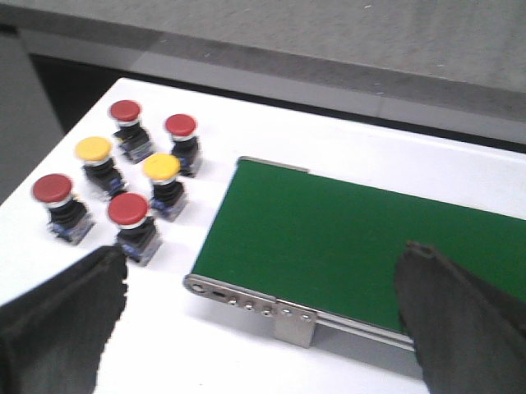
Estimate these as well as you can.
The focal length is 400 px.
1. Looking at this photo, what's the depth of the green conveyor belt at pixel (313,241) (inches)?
14.6
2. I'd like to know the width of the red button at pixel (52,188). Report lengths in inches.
1.4
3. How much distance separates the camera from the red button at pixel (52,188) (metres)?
0.394
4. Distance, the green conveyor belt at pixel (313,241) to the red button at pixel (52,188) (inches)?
10.1
